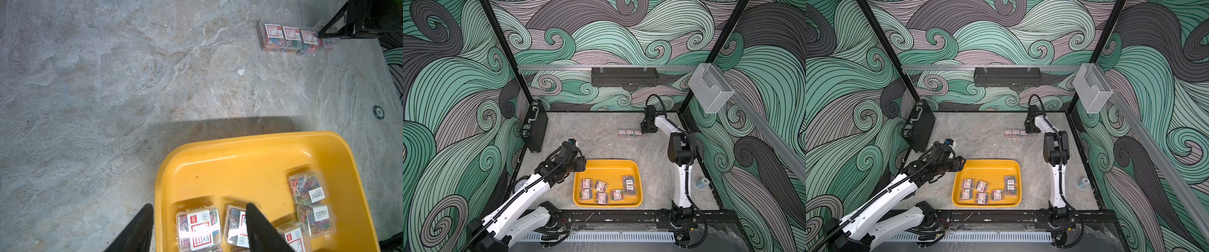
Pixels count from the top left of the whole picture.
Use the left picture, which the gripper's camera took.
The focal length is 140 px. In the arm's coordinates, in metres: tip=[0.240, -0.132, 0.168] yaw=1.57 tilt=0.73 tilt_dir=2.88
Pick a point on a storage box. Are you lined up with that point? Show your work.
Storage box: at (240, 153)
Going straight down, the gripper lands at: (178, 182)
Offset right in the picture ≈ 0.117 m
Offset up in the picture ≈ 0.047 m
Picture right, in the arm's axes = (cos(yaw), sin(yaw)) = (cos(1.57), sin(1.57)) = (0.001, 1.000)
Picture up, in the arm's axes = (-sin(yaw), cos(yaw)) = (-1.000, 0.001)
Move = offset right × picture right + offset up × picture up = 0.117 × (0.001, 1.000) + 0.047 × (-1.000, 0.001) = (-0.047, 0.117) m
New position = tip + move = (0.240, -0.132) + (-0.047, 0.117) = (0.193, -0.015) m
Distance to move = √((-0.047)² + 0.117²) = 0.126 m
Lined up (within 0.02 m)? 0.126 ≥ 0.02, so no
